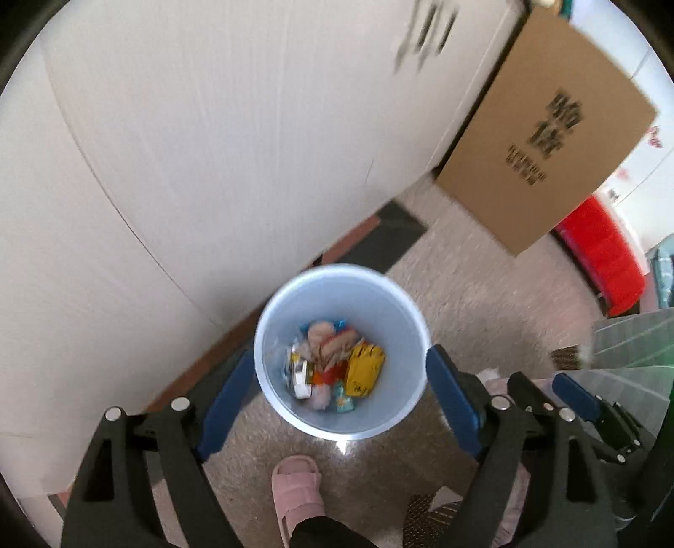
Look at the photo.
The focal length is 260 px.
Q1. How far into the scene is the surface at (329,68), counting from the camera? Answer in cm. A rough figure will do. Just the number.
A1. 19

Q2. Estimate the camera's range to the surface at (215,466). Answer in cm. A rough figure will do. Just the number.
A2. 43

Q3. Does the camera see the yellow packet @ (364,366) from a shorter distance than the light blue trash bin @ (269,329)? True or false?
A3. False

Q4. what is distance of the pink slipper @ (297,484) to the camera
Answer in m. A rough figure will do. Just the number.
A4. 0.41

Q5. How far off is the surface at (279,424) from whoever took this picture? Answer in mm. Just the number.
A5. 505

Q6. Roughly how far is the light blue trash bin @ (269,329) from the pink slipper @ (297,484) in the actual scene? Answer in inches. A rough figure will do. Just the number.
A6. 14

